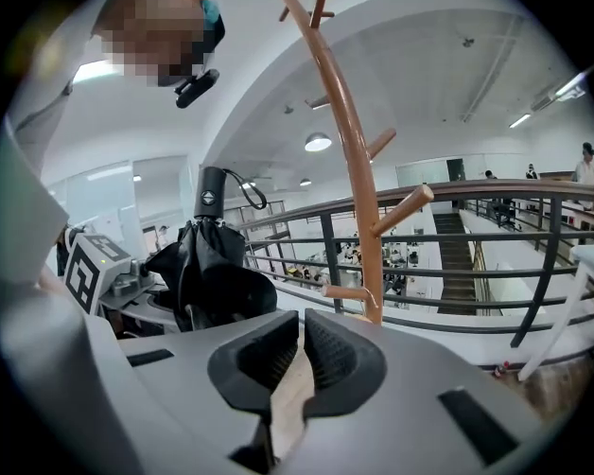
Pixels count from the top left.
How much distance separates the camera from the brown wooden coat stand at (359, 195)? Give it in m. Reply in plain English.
0.181 metres, roughly.
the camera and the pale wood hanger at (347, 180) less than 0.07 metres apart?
I can't see the pale wood hanger here.
